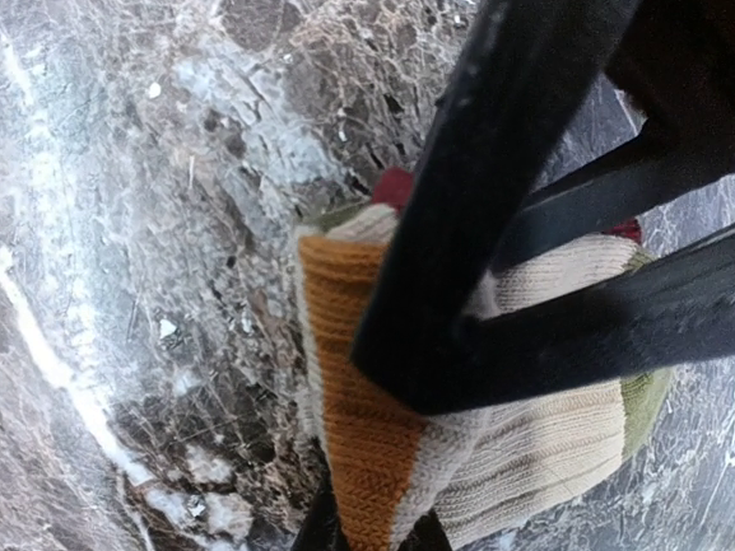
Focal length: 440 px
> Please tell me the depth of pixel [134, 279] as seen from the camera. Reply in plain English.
The estimated depth of pixel [134, 279] from the camera is 7.6 centimeters.
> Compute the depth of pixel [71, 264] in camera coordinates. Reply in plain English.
The depth of pixel [71, 264] is 7.2 centimeters.
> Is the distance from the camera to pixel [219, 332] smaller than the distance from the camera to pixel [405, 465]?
No.
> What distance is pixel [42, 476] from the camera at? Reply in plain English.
Seen from the camera, pixel [42, 476] lies at a depth of 7.0 centimeters.
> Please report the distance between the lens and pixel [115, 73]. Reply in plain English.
From the lens, pixel [115, 73] is about 7.1 centimeters away.
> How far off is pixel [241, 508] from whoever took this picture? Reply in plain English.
Pixel [241, 508] appears at a camera distance of 8.6 centimeters.
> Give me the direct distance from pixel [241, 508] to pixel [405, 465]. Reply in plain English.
Taking depth into account, pixel [241, 508] and pixel [405, 465] are 4.8 centimeters apart.
